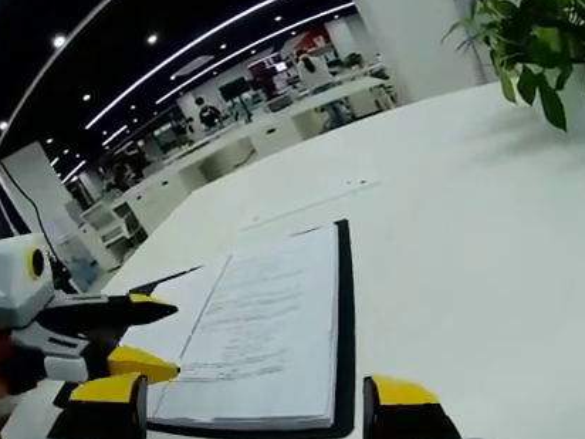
(1) How far off is point (56, 141) from whoever took this picture?
Options: 1220 mm | 4153 mm | 2251 mm | 661 mm
Solution: 4153 mm
(2) 100 mm — is the folder at (266, 316) closer than that to the camera?
Options: No | Yes
Solution: No
(3) Point (159, 98) — depth?
Options: 5356 mm | 2911 mm
Solution: 5356 mm
(4) Guess how far point (456, 181) is from the lens.
Options: 411 mm | 792 mm | 213 mm
Solution: 411 mm
(5) How big is the depth gap between point (239, 56) and point (405, 237)?
Options: 5307 mm | 2805 mm
Solution: 5307 mm
